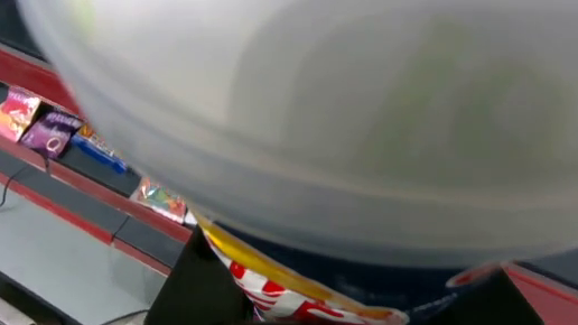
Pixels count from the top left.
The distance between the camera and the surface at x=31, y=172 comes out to 126cm.
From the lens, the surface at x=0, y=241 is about 125cm away.
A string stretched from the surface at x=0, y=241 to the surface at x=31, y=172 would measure 26cm.
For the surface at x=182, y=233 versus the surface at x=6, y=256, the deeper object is the surface at x=6, y=256.
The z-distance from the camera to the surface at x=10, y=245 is 124cm.
